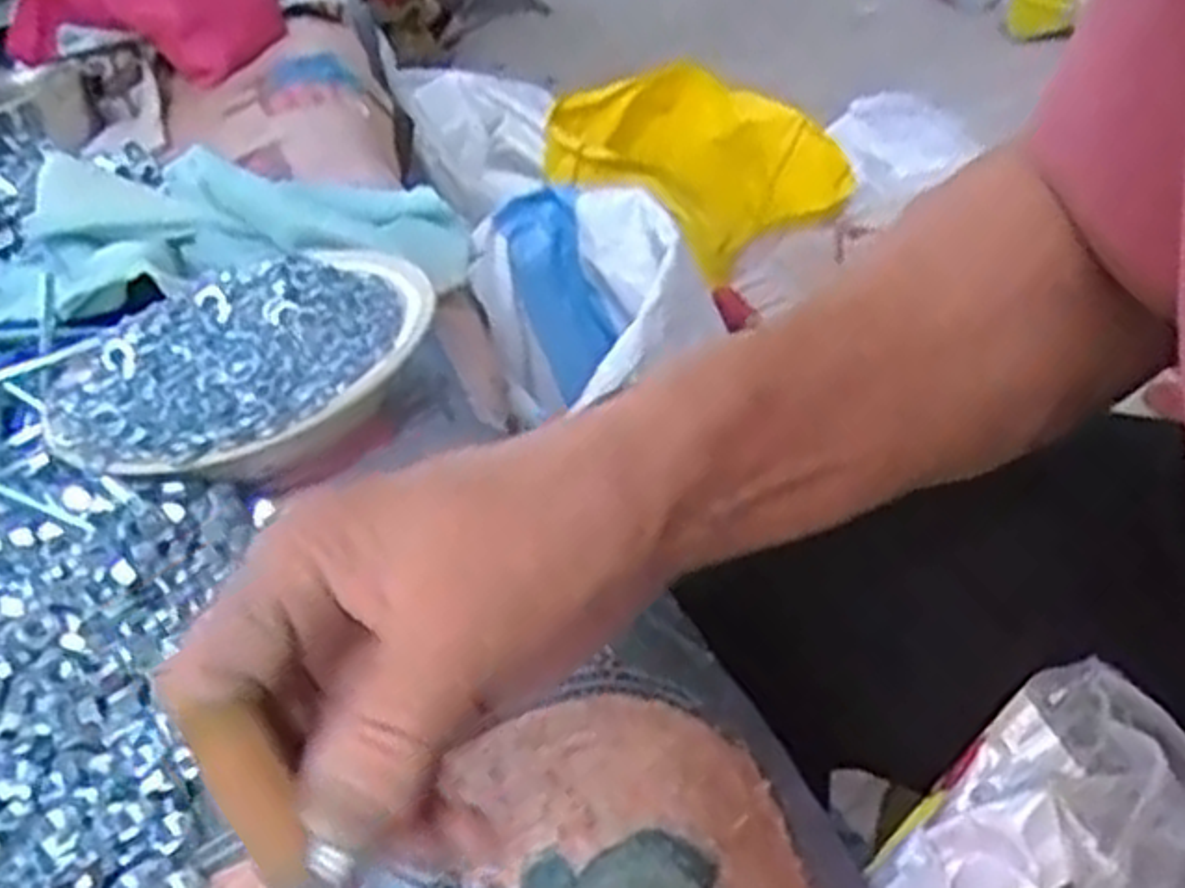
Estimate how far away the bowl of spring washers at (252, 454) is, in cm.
58.6
